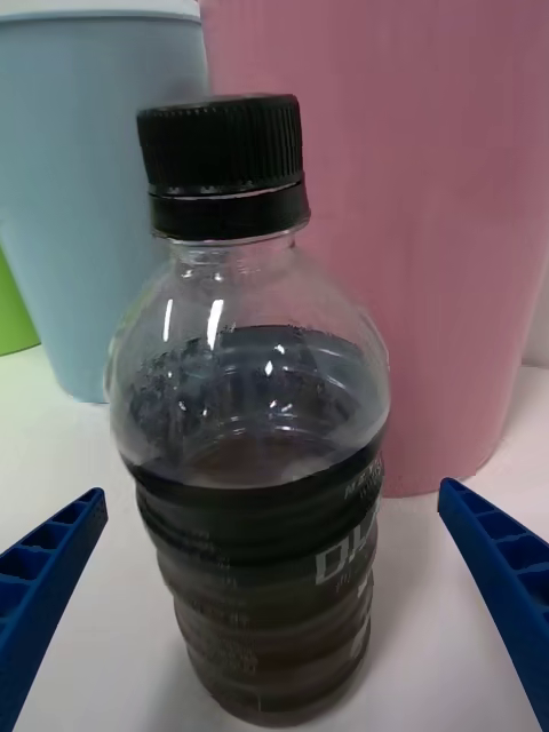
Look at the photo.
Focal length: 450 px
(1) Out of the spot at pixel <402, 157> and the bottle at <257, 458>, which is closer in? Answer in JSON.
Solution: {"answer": "bottle at <257, 458>"}
